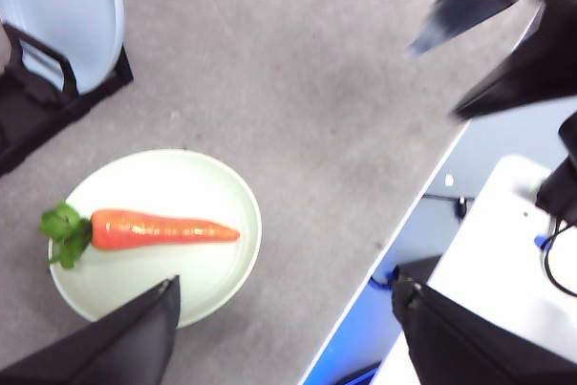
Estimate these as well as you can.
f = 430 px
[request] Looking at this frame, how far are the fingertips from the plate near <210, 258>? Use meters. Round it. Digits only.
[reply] 0.31
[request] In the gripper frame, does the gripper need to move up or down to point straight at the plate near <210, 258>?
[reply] down
